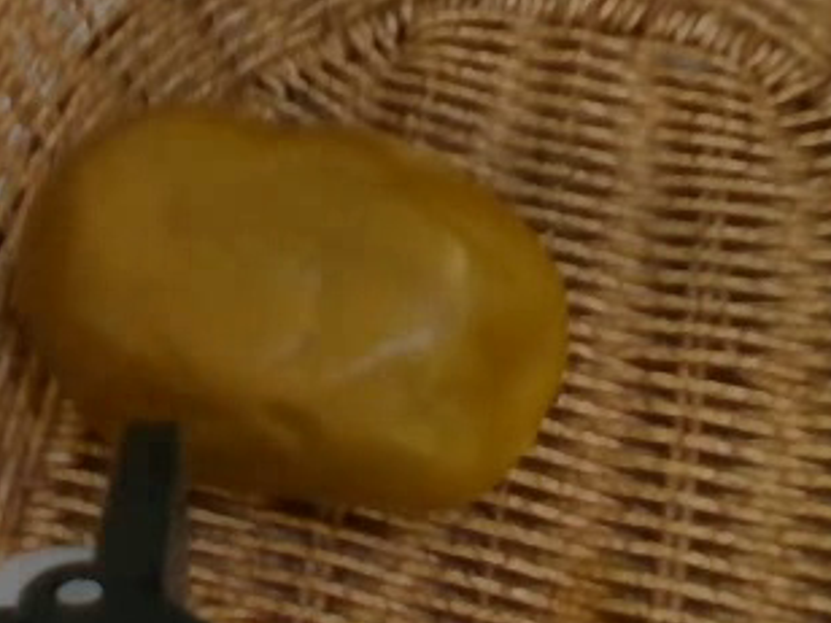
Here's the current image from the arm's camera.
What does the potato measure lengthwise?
3.6 inches
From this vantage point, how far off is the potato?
10.0 inches
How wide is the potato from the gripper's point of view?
2.4 inches
